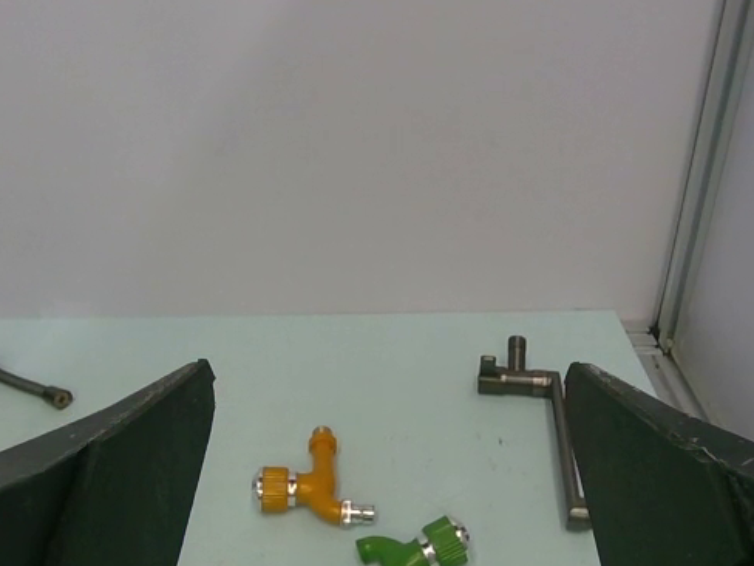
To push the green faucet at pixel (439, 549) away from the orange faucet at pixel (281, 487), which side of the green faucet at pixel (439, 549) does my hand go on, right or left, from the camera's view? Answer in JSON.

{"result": "left"}

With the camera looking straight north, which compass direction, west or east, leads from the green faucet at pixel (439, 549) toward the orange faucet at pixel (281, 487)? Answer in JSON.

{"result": "west"}

